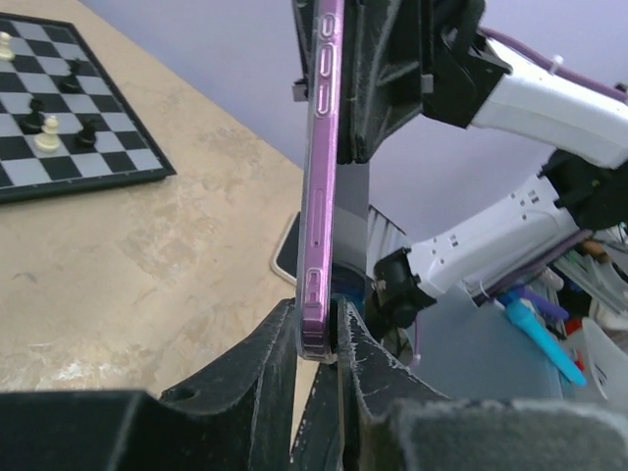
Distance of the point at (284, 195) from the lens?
75.2 cm
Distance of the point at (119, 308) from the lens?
47.0 cm
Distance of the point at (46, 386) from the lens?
39.1 cm
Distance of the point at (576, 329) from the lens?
110.8 cm
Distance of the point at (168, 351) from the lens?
47.1 cm
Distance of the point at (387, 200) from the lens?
86.0 cm
